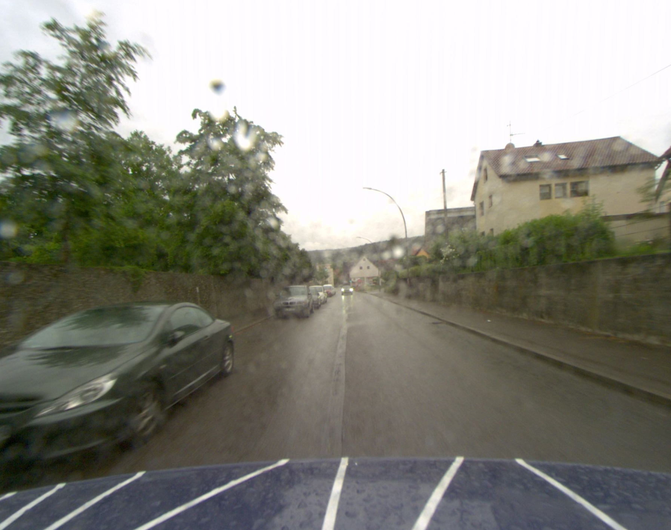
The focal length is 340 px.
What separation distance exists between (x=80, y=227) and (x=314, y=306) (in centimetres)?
1329

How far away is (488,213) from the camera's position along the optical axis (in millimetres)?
29888

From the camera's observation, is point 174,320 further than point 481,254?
No

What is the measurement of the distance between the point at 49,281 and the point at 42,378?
5.46 metres

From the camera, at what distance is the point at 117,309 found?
9375 mm

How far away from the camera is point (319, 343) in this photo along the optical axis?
9.59 meters

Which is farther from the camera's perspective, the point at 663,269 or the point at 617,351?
the point at 617,351

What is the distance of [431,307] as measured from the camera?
20.2m

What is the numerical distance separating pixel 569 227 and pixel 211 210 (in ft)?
50.6

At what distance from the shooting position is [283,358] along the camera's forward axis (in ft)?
25.7

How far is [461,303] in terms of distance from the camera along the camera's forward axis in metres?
17.0

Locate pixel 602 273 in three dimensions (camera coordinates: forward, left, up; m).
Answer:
(7.54, -6.07, -0.20)

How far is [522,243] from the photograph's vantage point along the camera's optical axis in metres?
11.8

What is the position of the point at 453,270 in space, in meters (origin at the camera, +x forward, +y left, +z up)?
(19.44, -6.81, -0.35)

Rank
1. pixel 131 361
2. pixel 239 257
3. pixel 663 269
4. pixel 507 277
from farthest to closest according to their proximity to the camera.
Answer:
pixel 239 257, pixel 507 277, pixel 663 269, pixel 131 361

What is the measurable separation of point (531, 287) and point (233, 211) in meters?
13.1

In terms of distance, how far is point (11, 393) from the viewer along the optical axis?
288 centimetres

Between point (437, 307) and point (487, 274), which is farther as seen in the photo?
point (437, 307)

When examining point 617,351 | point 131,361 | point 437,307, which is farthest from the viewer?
point 437,307

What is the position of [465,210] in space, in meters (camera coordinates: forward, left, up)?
(45.01, -17.23, 7.12)

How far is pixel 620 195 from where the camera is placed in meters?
24.2

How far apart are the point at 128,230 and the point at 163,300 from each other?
11.2 ft

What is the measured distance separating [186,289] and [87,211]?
6.23 meters
